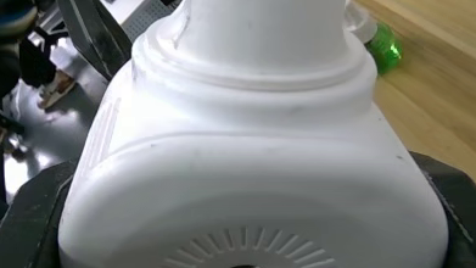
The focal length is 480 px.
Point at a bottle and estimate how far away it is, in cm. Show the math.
Location: (253, 232)
Edges: (74, 179), (425, 179)
Apparent size = 425 - 74 = 351 px
Physical size ≈ 4.9 cm
Depth = focal length * physical size / apparent size = 480 * 4.9 / 351 = 6.7 cm
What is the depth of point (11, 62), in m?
0.351
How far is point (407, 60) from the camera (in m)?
0.418
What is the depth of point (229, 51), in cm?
6.4
